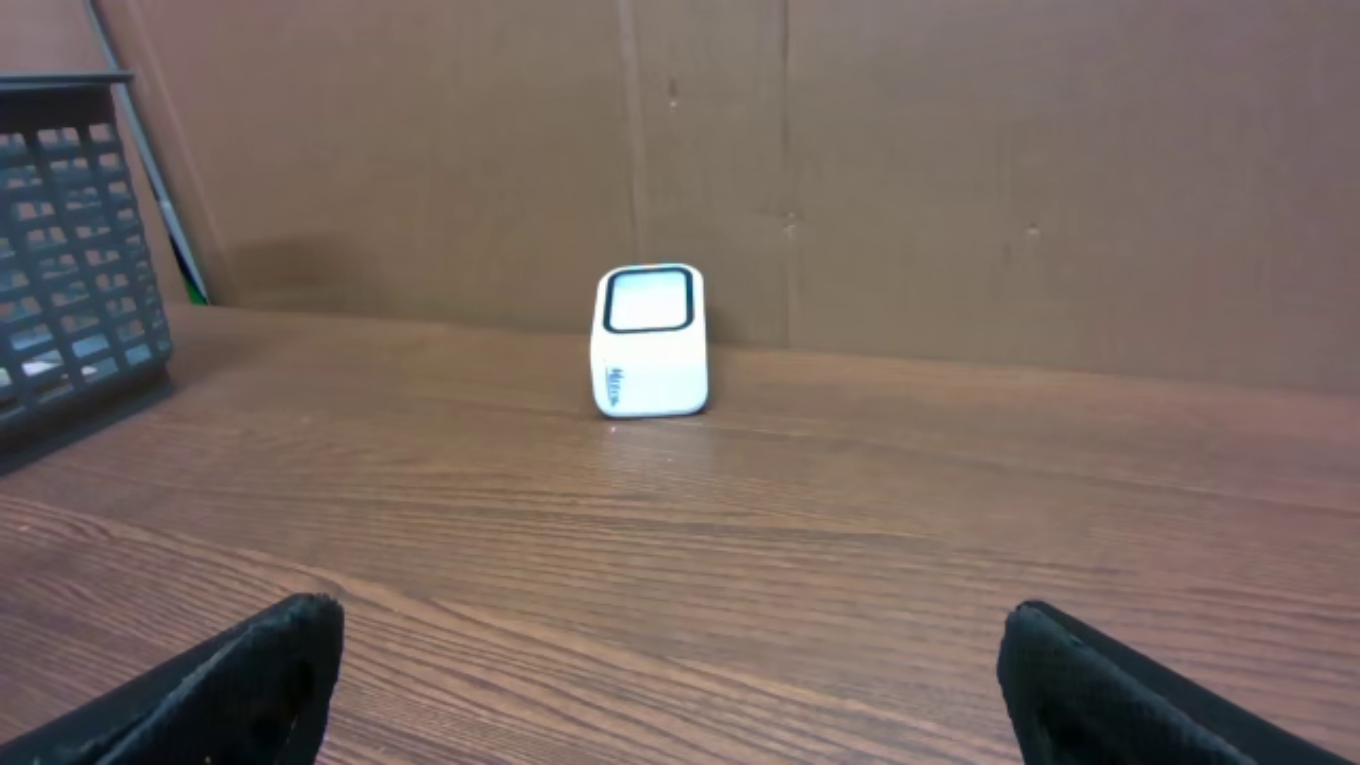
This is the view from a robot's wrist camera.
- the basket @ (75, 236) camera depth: 54.9 cm.
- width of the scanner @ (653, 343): 9.0 cm.
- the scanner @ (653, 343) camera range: 52.5 cm.
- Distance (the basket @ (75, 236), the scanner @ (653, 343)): 47.5 cm.
